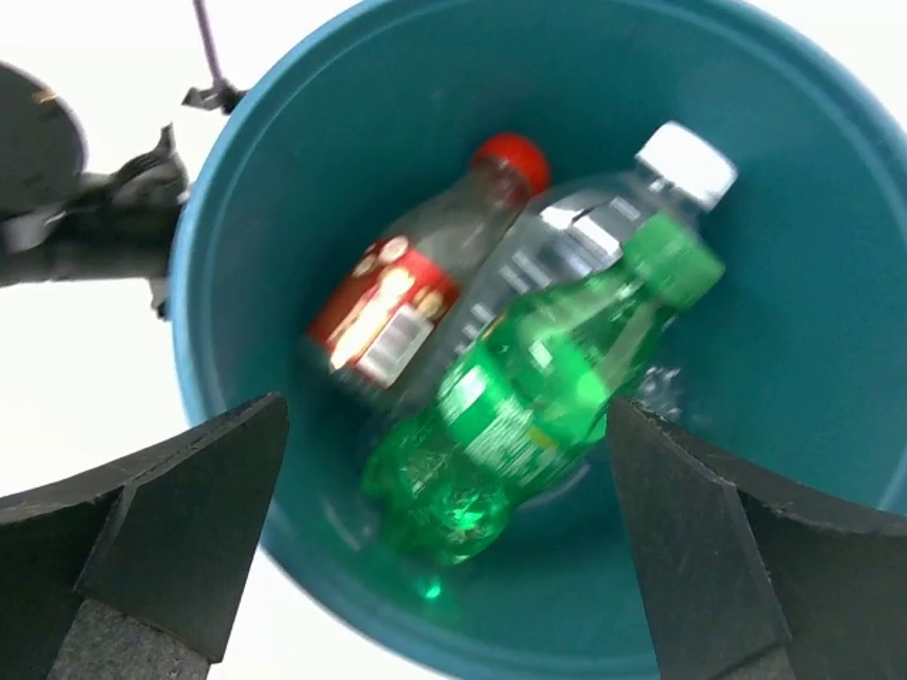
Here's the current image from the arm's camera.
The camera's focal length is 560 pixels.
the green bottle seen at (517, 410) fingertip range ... 5.7 cm
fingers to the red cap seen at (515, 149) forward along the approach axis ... 15.0 cm
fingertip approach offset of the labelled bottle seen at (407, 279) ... 8.7 cm
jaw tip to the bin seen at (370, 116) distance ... 13.9 cm
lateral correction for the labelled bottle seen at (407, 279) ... 1.9 cm left
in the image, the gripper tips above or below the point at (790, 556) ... above
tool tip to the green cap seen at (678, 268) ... 10.5 cm
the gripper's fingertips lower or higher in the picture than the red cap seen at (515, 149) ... lower
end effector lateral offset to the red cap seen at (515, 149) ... 2.7 cm right
